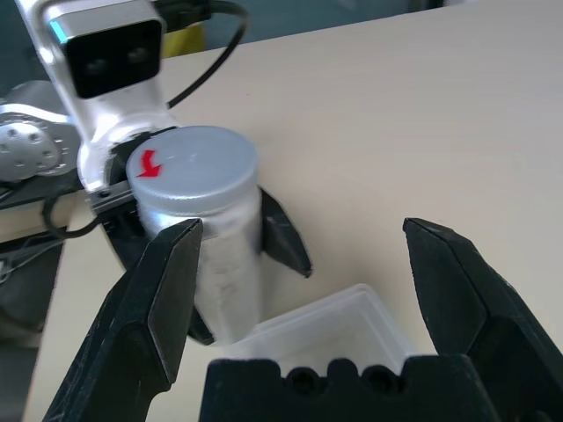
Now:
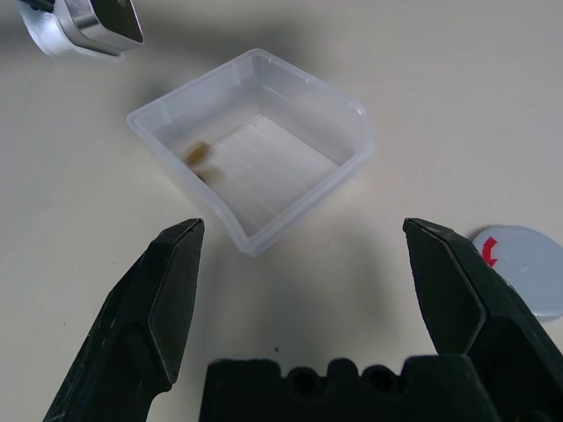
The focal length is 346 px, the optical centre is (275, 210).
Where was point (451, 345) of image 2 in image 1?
on the gripper
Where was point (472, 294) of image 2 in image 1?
on the gripper
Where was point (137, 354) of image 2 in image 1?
on the gripper
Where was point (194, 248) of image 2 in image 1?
on the gripper
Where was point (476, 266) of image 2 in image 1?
on the gripper
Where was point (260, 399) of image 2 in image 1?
on the gripper
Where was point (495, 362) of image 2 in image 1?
on the gripper
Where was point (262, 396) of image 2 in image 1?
on the gripper
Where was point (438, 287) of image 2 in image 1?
on the gripper
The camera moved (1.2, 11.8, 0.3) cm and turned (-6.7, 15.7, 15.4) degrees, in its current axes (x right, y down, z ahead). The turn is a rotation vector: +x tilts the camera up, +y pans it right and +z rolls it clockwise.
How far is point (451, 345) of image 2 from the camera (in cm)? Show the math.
Same point in image 1: it moves with the camera, so can't triangulate
Depth ~ 8.8 cm
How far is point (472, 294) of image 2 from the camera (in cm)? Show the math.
Same point in image 1: it moves with the camera, so can't triangulate
Depth ~ 8.0 cm
